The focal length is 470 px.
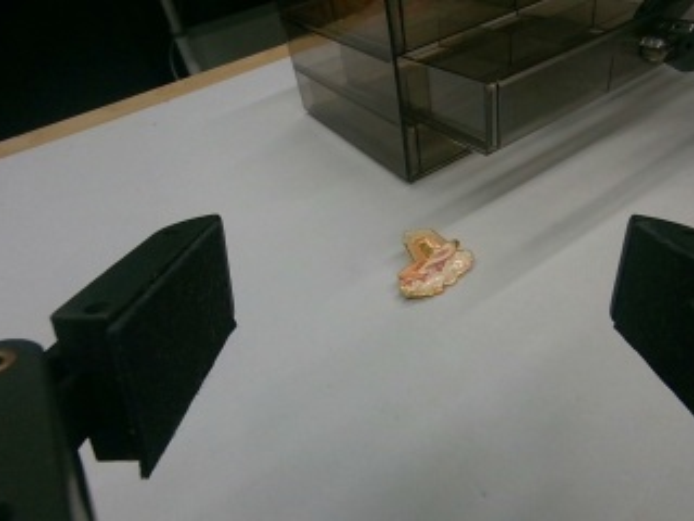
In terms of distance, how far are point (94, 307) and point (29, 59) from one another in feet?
6.691

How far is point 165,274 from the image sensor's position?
79 mm

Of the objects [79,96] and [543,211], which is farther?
[79,96]

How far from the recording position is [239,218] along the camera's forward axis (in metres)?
0.277

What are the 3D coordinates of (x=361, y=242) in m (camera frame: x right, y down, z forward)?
(0.008, -0.009, 0.242)

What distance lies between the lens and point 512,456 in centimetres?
14.9

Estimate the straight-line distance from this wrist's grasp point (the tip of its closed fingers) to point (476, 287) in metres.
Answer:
0.102

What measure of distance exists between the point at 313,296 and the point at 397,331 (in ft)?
0.150

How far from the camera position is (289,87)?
0.406 meters

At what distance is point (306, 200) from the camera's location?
0.909 feet

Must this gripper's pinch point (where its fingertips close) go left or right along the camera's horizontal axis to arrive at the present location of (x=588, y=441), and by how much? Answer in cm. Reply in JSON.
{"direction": "right", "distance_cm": 5.9}

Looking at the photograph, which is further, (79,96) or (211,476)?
(79,96)

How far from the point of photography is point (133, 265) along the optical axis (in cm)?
8.1

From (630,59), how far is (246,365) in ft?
0.788

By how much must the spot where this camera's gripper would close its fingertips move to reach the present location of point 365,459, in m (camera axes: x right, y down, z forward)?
(-0.014, 0.065, 0.050)

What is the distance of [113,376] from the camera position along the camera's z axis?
2.69 inches

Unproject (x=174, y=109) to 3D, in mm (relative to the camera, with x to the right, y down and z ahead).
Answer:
(-146, -129, 416)

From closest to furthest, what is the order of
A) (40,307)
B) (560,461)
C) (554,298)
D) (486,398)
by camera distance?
(560,461) < (486,398) < (554,298) < (40,307)

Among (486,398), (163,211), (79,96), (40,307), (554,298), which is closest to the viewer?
(486,398)

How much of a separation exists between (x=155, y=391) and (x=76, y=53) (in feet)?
6.718

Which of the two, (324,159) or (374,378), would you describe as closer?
(374,378)

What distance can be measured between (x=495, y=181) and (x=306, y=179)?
0.114 m

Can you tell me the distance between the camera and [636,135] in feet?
0.870

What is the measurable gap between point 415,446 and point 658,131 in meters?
0.240

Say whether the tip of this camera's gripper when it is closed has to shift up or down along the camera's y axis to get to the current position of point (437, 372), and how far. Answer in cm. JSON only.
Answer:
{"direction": "down", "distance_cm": 4.1}

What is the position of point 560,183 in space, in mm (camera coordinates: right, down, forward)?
(117, -42, 247)

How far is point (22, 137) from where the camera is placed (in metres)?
0.432
